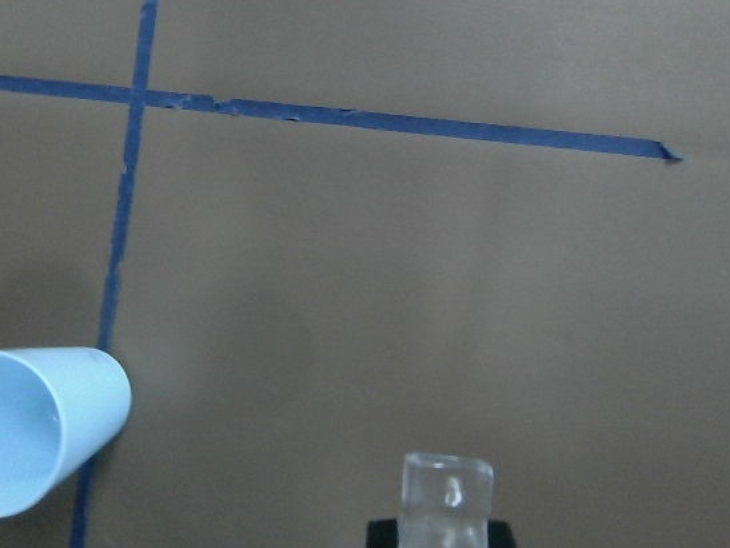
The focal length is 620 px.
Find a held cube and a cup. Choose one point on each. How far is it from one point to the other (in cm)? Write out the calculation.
Held cube: pixel (447, 495), depth ≈ 16.0 cm
Cup: pixel (26, 428), depth ≈ 35.0 cm
Difference in the image plane ≈ 22.5 cm
Depth difference = 35.0 - 16.0 = 19.0 cm
Total distance = √(difference in the image plane² + depth difference²) = √(22.5² + 19.0²) = 29.4 cm
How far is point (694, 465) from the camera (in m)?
0.335
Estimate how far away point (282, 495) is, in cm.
35.5
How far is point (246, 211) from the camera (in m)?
0.366
